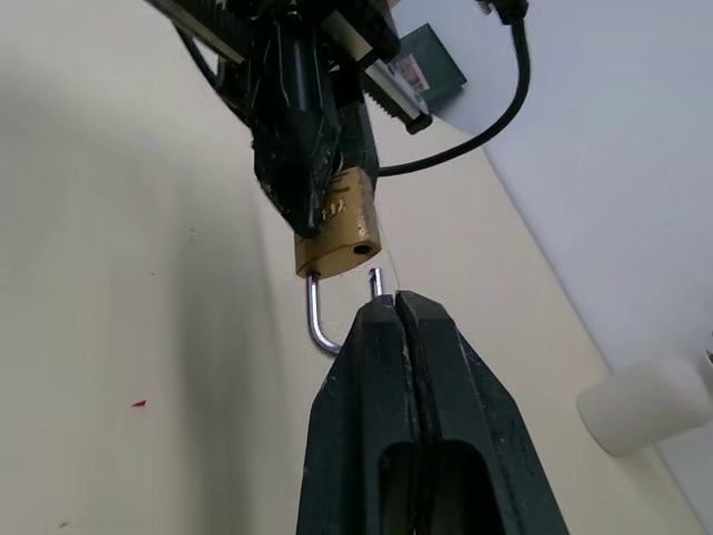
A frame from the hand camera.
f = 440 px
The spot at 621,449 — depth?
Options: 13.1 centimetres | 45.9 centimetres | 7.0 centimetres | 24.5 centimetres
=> 45.9 centimetres
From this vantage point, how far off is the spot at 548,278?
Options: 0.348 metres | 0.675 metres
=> 0.675 metres
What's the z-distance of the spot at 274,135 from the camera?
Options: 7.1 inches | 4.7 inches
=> 4.7 inches
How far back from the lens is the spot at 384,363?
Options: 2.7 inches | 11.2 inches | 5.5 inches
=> 2.7 inches
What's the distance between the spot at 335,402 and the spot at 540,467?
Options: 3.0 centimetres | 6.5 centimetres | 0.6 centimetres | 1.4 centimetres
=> 3.0 centimetres
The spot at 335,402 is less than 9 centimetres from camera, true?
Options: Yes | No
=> Yes
